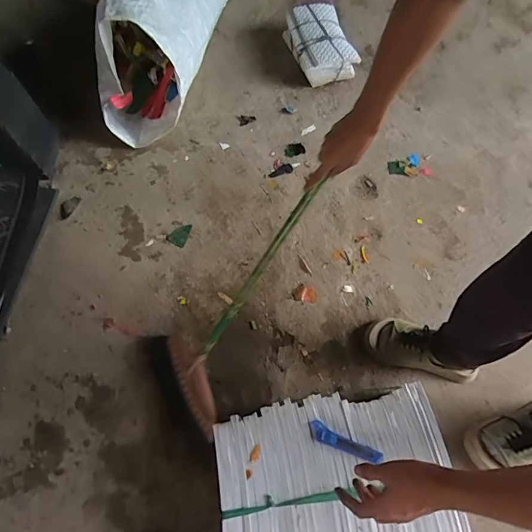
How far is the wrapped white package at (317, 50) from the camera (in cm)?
136.1
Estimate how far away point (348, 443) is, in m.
0.722
